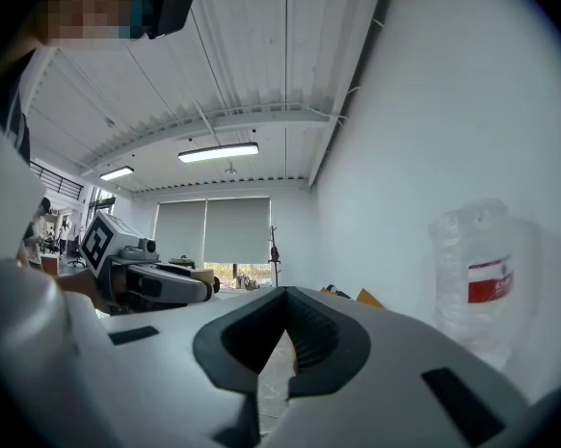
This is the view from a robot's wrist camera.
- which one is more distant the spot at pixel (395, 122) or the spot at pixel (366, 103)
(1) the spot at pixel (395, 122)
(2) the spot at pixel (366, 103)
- 2
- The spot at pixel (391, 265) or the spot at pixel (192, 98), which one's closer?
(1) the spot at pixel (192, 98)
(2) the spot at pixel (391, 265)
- 2
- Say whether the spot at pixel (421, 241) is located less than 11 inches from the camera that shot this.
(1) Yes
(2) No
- 2
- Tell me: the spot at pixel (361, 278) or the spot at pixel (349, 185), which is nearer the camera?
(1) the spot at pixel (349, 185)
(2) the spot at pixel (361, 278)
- 2
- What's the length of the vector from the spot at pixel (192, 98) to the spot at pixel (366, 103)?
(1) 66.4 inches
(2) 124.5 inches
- 1
